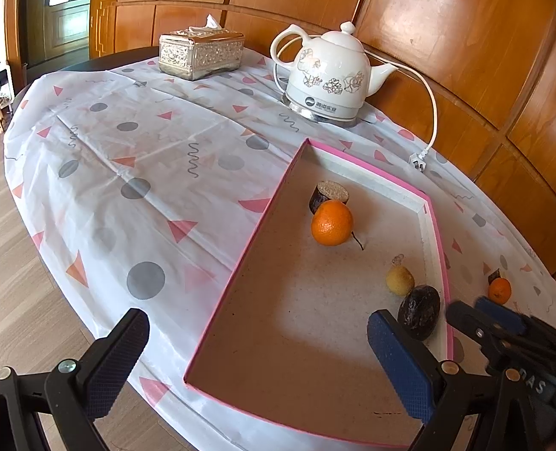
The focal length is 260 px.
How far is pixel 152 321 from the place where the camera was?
0.161m

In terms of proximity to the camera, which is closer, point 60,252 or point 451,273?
point 60,252

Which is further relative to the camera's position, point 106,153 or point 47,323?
point 47,323

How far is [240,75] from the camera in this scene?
20.51 inches

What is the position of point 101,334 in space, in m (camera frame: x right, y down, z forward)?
(-0.142, 0.088, 0.163)

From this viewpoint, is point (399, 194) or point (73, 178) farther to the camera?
point (399, 194)

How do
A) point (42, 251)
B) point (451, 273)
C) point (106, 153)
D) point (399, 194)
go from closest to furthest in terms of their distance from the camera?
point (42, 251), point (106, 153), point (451, 273), point (399, 194)

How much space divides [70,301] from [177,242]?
0.117 meters

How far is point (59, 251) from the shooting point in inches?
7.24

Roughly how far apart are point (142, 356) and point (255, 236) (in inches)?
4.95

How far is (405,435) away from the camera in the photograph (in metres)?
0.135

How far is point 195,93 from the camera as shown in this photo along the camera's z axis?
414 millimetres

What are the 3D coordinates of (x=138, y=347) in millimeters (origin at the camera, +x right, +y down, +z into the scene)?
(-55, 49, 86)

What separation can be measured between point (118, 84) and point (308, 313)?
1.735 ft

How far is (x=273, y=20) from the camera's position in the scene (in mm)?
521

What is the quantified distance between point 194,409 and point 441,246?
284 millimetres

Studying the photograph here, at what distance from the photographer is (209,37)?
42.7 centimetres

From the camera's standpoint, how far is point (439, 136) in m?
0.465

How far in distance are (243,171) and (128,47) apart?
112.6 cm

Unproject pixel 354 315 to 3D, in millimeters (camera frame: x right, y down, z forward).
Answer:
(64, 73, 199)

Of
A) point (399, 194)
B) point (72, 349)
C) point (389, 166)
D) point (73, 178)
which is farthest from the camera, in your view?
point (72, 349)

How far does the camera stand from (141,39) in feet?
2.547

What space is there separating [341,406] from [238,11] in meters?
0.840
